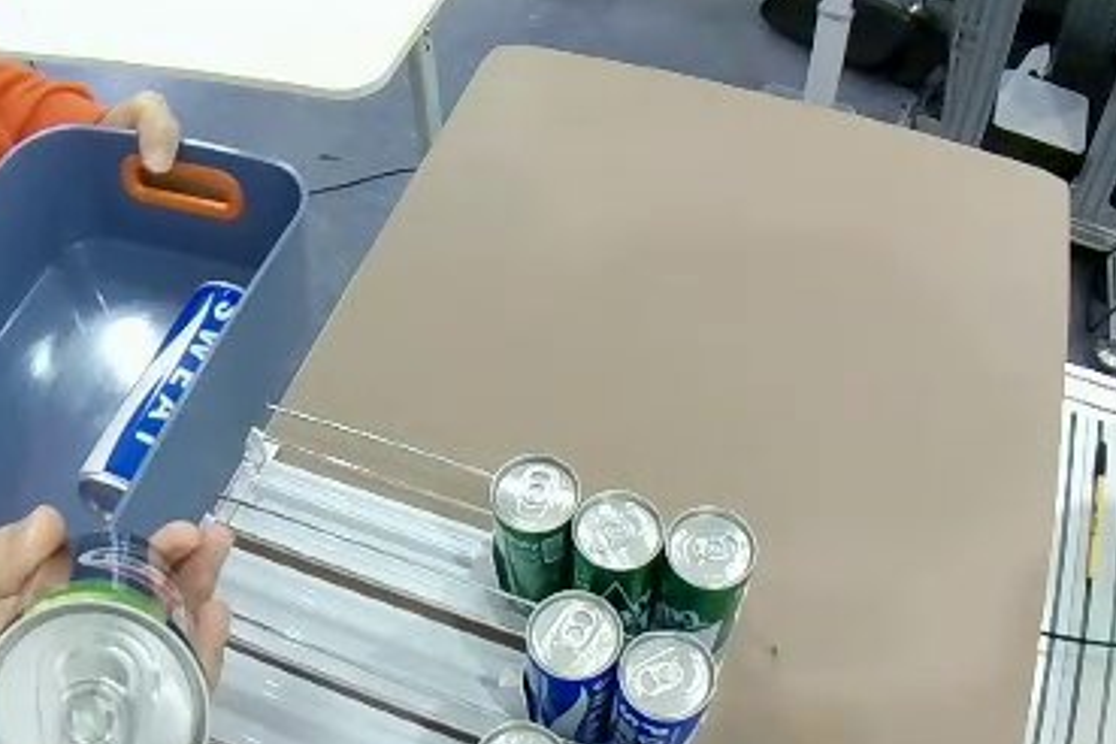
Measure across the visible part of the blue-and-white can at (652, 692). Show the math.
Actual size ≈ 4.6 cm
Edge pixels: (619, 680), (702, 710)
Size in pixels = √((702 - 619)² + (710 - 680)²) = 88 px
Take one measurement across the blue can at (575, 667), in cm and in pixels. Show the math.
Actual size ≈ 4.8 cm
Edge pixels: (526, 661), (616, 673)
Size in pixels = √((616 - 526)² + (673 - 661)²) = 91 px
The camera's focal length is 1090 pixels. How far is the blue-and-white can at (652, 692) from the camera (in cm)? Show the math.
Distance = focal length · actual size / size in pixels = 1090 · 4.6 / 88 = 57.0 cm
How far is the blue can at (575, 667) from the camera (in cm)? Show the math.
Distance = focal length · actual size / size in pixels = 1090 · 4.8 / 91 = 57.5 cm
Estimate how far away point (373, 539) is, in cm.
76.4
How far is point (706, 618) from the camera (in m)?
0.609
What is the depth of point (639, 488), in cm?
78.1
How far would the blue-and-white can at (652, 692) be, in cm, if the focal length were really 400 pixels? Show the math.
Distance = focal length · actual size / size in pixels = 400 · 4.6 / 88 = 20.9 cm
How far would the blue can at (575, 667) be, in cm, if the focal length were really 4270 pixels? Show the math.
Distance = focal length · actual size / size in pixels = 4270 · 4.8 / 91 = 225.2 cm
